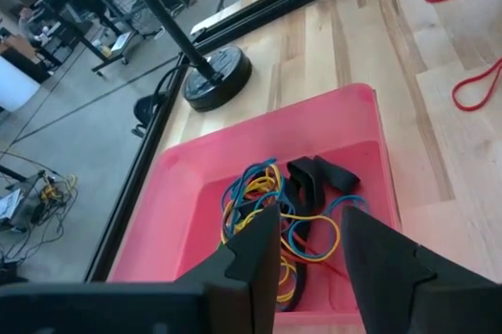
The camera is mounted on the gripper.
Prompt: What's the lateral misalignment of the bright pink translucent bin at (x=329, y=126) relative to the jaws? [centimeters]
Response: right by 3.4 cm

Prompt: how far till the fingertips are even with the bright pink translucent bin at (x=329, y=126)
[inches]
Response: 8.0 in

